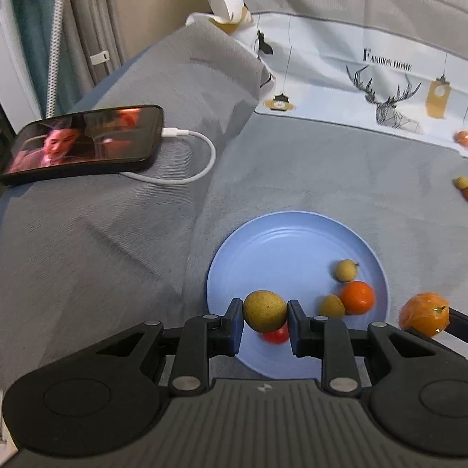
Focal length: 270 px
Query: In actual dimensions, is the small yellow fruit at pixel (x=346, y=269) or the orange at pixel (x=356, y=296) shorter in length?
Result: The small yellow fruit
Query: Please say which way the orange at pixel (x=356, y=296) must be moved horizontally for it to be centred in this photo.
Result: Left
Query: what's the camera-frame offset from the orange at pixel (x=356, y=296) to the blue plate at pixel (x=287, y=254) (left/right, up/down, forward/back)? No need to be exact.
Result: 7 cm to the left, 4 cm up, 4 cm forward
